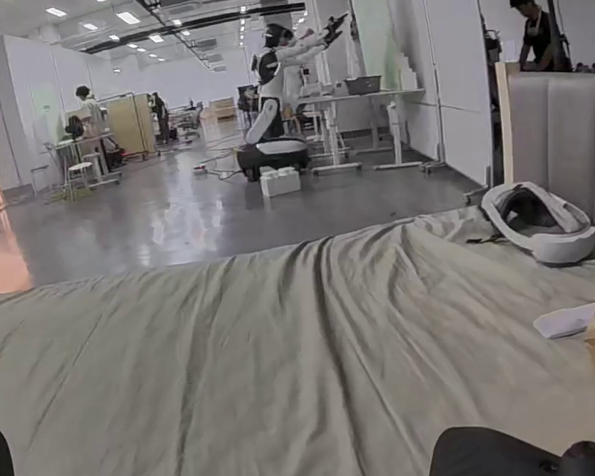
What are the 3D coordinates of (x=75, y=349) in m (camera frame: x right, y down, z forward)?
(-0.394, 0.203, 0.636)

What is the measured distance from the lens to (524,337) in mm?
538

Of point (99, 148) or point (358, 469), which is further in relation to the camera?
point (99, 148)

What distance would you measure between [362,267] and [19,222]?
489.1cm

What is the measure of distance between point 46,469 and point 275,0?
24.529 ft

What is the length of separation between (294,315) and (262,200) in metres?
2.759

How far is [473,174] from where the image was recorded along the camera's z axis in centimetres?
282.3

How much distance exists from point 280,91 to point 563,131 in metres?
3.339

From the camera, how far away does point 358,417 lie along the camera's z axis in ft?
1.485

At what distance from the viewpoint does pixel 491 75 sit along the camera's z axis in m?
2.293

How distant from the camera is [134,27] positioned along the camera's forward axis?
247.46 inches

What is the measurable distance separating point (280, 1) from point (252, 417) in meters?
7.363

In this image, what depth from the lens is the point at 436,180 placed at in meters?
3.228

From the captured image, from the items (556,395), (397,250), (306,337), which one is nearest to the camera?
(556,395)

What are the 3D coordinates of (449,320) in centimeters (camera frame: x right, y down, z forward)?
(24.1, 12.6, 61.0)

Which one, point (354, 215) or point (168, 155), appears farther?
point (168, 155)

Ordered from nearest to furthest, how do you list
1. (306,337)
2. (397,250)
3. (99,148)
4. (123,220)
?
(306,337), (397,250), (123,220), (99,148)

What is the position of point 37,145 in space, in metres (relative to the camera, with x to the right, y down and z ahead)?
(-4.325, -1.616, 5.773)

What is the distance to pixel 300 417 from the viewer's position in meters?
0.460

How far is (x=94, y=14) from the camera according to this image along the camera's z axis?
6.032m

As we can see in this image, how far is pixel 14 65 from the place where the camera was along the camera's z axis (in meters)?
5.246

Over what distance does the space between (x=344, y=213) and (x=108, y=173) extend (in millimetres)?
4483
